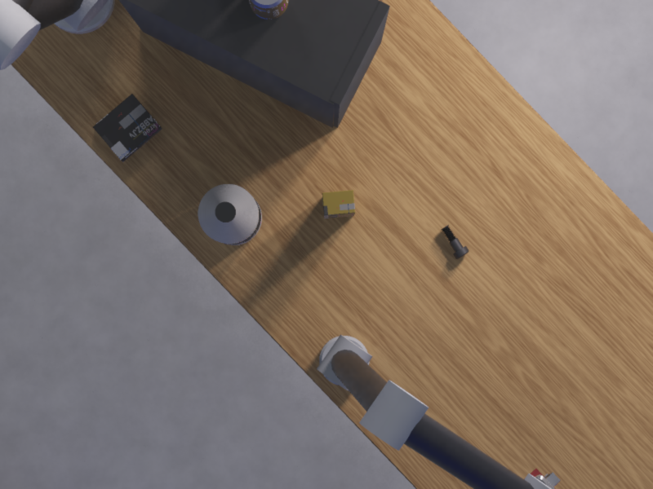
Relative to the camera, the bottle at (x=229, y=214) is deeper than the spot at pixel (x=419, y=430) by forty-five centimetres.
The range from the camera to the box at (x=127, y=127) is three hundred forty-four centimetres.
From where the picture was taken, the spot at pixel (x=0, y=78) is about four hundred forty-one centimetres away.
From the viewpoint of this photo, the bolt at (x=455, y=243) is three hundred forty-four centimetres away.
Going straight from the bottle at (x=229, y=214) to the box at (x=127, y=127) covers thirty-six centimetres.
